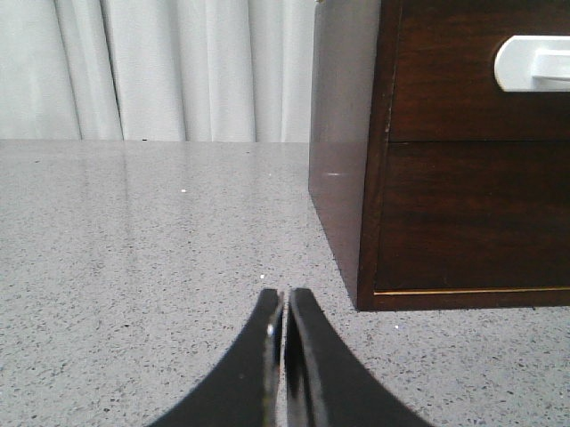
Which object lies further away from the lens, the drawer located at 445,80 or the spot at pixel 314,252?
The spot at pixel 314,252 is the farther one.

which is deeper the spot at pixel 368,136 or the spot at pixel 187,398
It would be the spot at pixel 368,136.

Need depth of the spot at pixel 322,374 from the camera.
Roughly 0.075 m.

I want to know how far the spot at pixel 271,149 is from the camera.
0.719 m from the camera.

Need to know if the spot at pixel 386,152 is further from the camera than the spot at pixel 275,16. (yes/no)
no

